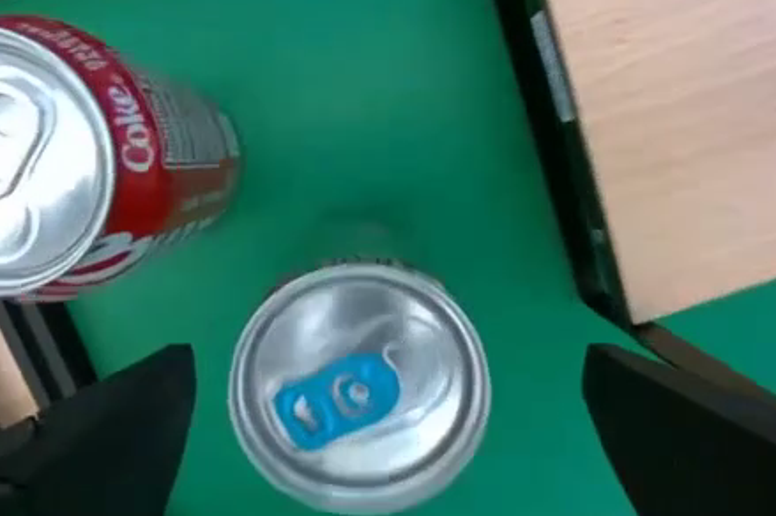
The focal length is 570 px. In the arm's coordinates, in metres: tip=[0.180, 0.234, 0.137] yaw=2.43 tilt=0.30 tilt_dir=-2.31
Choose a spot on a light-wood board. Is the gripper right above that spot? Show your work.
Light-wood board: pixel (722, 108)
Where the gripper would land: (390, 370)
Error right in the image ≈ 0.113 m
Error up in the image ≈ 0.067 m
Image right, in the arm's axes = (cos(yaw), sin(yaw)) = (cos(2.43), sin(2.43)) = (-0.757, 0.653)
Image up, in the arm's axes = (-sin(yaw), cos(yaw)) = (-0.653, -0.757)
Move = error right * image right + error up * image up = 0.113 * (-0.757, 0.653) + 0.067 * (-0.653, -0.757) = (-0.129, 0.023) m
Target = tip + move = (0.180, 0.234) + (-0.129, 0.023) = (0.051, 0.257) m
Distance to move = sqrt((-0.129)^2 + 0.023^2) = 0.131 m
Lined up (within 0.02 m)? 0.131 >= 0.02, so no
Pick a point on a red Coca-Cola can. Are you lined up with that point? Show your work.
Red Coca-Cola can: pixel (34, 151)
Where the gripper would land: (390, 370)
Error right in the image ≈ -0.065 m
Error up in the image ≈ 0.042 m
Image right, in the arm's axes = (cos(yaw), sin(yaw)) = (cos(2.43), sin(2.43)) = (-0.757, 0.653)
Image up, in the arm's axes = (-sin(yaw), cos(yaw)) = (-0.653, -0.757)
Move = error right * image right + error up * image up = -0.065 * (-0.757, 0.653) + 0.042 * (-0.653, -0.757) = (0.022, -0.074) m
Target = tip + move = (0.180, 0.234) + (0.022, -0.074) = (0.202, 0.160) m
Distance to move = sqrt(0.022^2 + (-0.074)^2) = 0.077 m
Lined up (within 0.02 m)? 0.077 >= 0.02, so no
